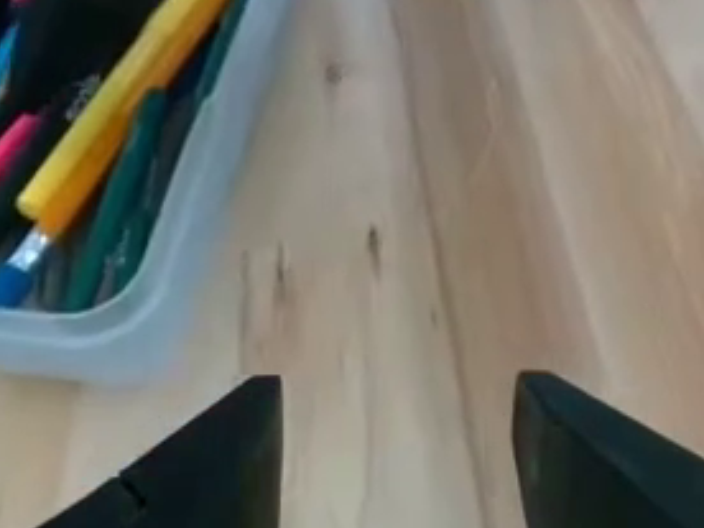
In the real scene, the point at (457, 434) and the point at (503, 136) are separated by 9.7 centimeters, point to point.
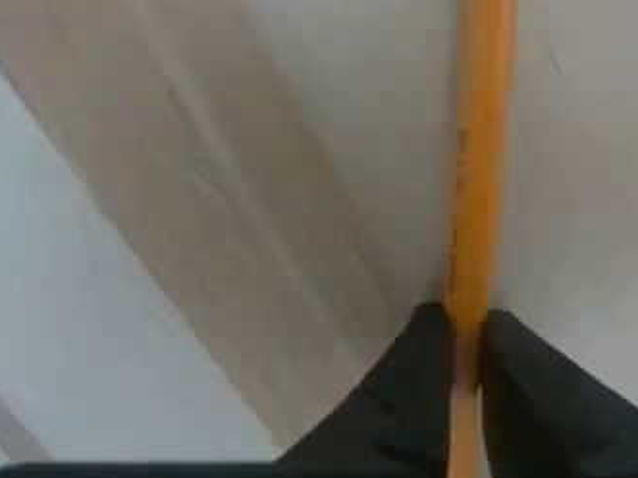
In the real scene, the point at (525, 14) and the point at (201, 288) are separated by 6.3 centimeters, point to point.
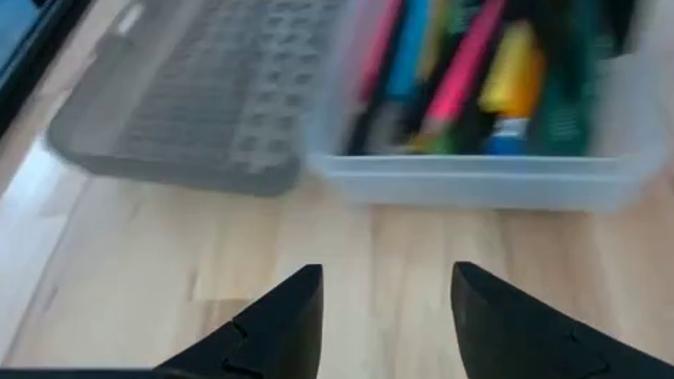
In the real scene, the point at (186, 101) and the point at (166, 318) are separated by 13.6 centimeters, point to point.
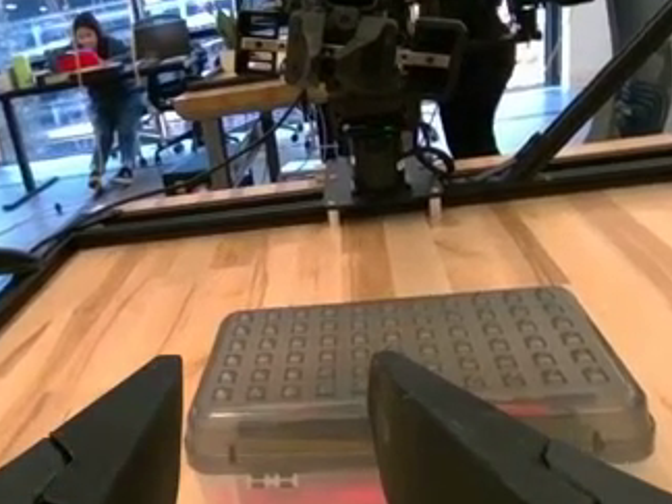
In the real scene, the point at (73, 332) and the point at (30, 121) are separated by 421.6 centimeters, point to point.
